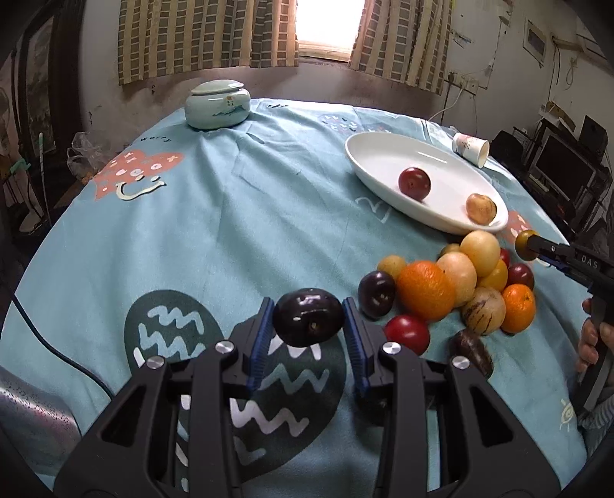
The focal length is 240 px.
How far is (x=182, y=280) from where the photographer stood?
158 mm

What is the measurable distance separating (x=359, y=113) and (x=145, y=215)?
511 mm

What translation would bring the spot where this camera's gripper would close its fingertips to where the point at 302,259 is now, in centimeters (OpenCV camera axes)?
(-0.3, -2.2, 5.9)

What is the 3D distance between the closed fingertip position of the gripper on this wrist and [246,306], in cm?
4.8

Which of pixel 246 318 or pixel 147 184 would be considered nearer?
pixel 246 318

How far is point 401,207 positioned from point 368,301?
0.12 m

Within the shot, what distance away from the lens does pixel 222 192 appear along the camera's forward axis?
9.35 inches

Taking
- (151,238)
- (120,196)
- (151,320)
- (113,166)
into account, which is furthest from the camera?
(113,166)

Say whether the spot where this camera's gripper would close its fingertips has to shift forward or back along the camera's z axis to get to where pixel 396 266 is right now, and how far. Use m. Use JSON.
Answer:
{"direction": "forward", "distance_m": 0.037}

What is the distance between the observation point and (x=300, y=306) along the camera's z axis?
10.8 cm

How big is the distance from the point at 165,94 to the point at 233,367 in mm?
1260

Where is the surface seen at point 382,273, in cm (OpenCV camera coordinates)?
(5.2, 2.1, 15.6)

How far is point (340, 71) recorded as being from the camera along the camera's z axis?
0.85 metres

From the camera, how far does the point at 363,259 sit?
0.20 meters

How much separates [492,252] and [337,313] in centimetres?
14.8

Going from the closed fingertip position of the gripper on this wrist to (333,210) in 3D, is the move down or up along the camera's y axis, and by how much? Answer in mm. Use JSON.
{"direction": "up", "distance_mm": 68}

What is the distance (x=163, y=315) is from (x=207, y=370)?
0.318 feet

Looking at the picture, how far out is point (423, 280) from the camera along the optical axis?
0.14 meters

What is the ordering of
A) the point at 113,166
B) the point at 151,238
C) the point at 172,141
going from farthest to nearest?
1. the point at 172,141
2. the point at 113,166
3. the point at 151,238

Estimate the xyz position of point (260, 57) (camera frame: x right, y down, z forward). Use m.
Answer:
(-0.183, -0.737, 0.711)

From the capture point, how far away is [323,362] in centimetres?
13.2

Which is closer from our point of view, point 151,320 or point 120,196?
point 151,320

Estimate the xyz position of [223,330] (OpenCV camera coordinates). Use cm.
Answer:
(-5.4, 5.6, 13.9)

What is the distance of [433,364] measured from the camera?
7.1 centimetres

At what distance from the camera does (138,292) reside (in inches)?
5.53

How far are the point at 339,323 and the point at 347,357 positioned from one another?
0.139ft
